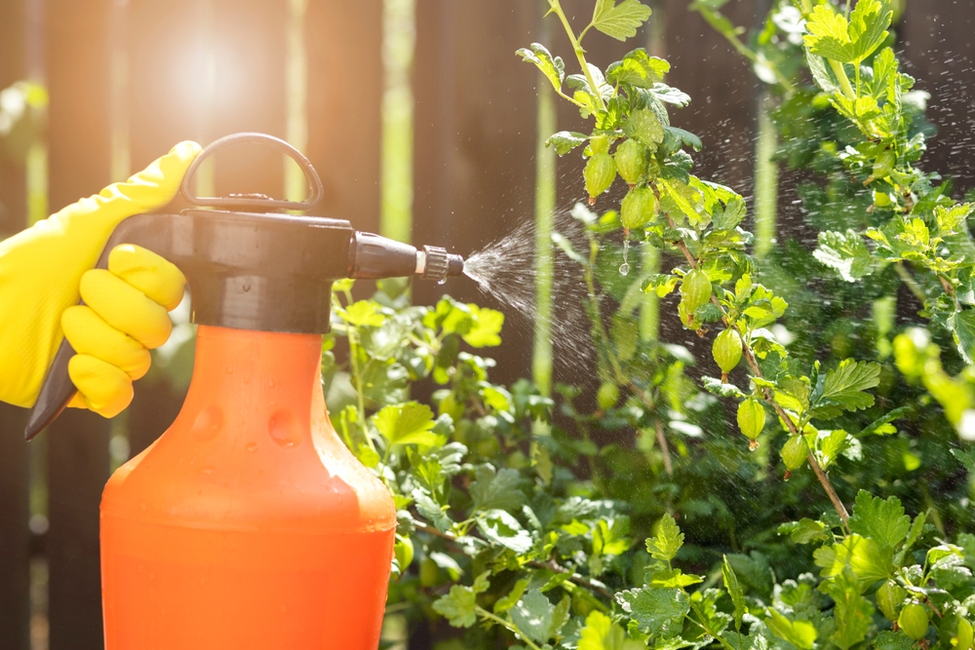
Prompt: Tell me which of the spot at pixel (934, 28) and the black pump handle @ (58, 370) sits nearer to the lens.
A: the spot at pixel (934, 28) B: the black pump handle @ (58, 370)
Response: B

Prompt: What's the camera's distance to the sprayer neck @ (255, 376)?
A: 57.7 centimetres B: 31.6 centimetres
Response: A

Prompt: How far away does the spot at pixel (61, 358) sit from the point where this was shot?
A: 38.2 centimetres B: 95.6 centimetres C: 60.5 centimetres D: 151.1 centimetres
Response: C

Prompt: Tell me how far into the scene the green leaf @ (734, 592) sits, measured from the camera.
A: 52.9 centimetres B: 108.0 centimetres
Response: A

